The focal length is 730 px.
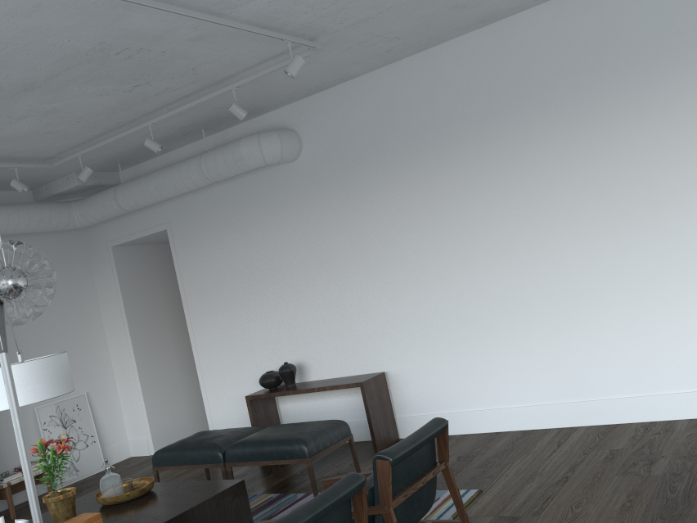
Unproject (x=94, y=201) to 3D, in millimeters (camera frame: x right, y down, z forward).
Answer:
(-2728, -642, 7809)

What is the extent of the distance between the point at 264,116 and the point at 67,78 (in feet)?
7.89

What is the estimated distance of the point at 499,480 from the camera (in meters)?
4.80

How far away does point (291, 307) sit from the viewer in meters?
7.06

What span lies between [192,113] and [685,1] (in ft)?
13.1

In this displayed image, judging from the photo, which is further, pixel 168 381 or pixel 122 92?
pixel 168 381

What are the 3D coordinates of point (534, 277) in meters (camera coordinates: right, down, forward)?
(1.47, 0.13, 5.71)

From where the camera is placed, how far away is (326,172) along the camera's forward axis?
263 inches

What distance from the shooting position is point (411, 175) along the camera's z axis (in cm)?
620

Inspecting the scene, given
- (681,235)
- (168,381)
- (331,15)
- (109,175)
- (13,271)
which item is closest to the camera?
(13,271)

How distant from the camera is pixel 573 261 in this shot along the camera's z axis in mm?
5536

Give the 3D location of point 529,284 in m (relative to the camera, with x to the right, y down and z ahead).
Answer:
(1.44, 0.18, 5.74)

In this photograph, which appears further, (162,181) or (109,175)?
(109,175)

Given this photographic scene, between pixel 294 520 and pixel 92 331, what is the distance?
20.8ft

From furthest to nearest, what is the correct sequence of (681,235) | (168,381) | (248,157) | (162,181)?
(168,381), (162,181), (248,157), (681,235)

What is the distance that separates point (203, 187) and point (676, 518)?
5.41 meters

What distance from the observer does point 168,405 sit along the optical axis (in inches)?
341

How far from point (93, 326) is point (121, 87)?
3998 mm

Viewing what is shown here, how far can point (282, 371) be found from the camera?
22.4 ft

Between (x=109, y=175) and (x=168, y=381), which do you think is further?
(x=168, y=381)

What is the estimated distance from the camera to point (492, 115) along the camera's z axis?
227 inches

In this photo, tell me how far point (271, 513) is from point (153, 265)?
14.7ft

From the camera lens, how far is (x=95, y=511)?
4712 millimetres
